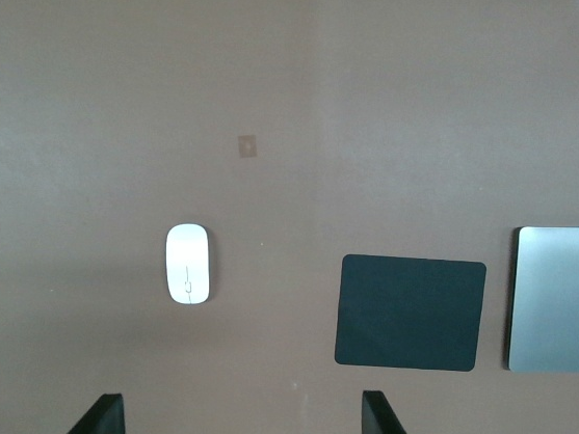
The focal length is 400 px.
(1) Is the mouse on the gripper's right or left side?
Solution: I'm going with left.
(2) Suppose you drive the end effector forward by 870 millimeters. Would you still come up short of the mouse?
Solution: no
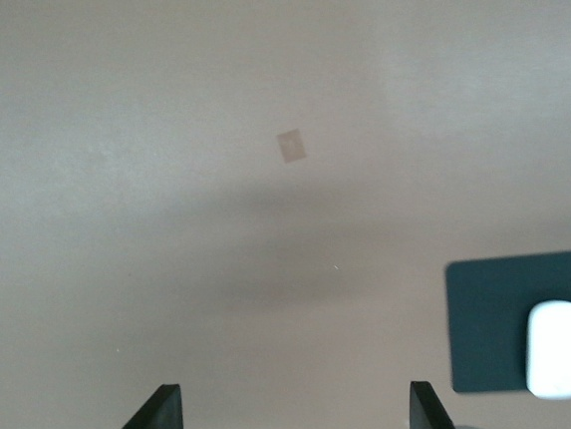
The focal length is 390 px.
(3) Is the mouse on the gripper's right or left side?
Solution: I'm going with right.
(4) Suppose you drive the end effector forward by 550 millimeters. Would you still come up short of the mouse?
Solution: no
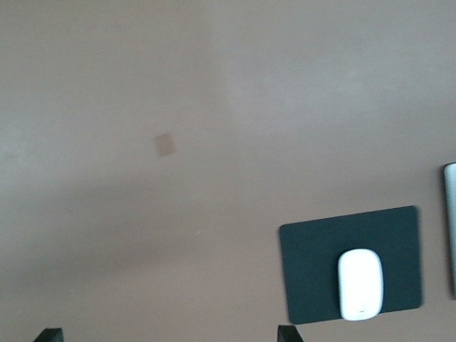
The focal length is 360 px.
(5) Is the mouse @ 358,266 on the gripper's right or left side?
Solution: I'm going with right.
(6) Suppose you drive the end effector forward by 240 millimeters. Would you still come up short of the mouse @ 358,266?
Solution: yes
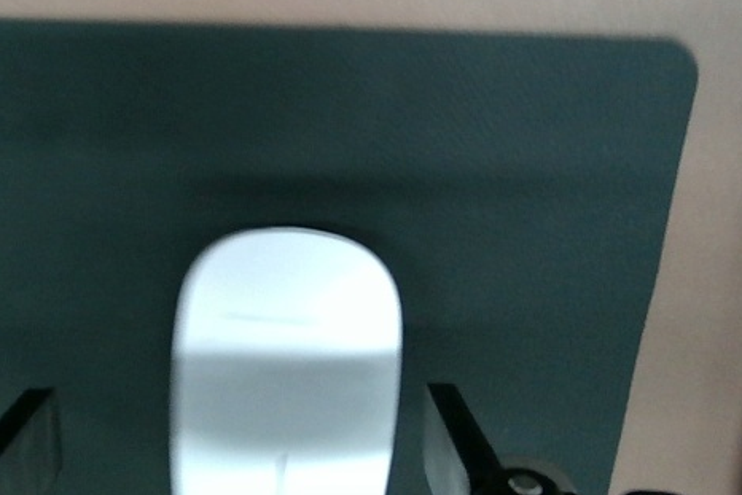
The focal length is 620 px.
(7) Is the mouse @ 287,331 on the gripper's right or left side?
Solution: I'm going with right.
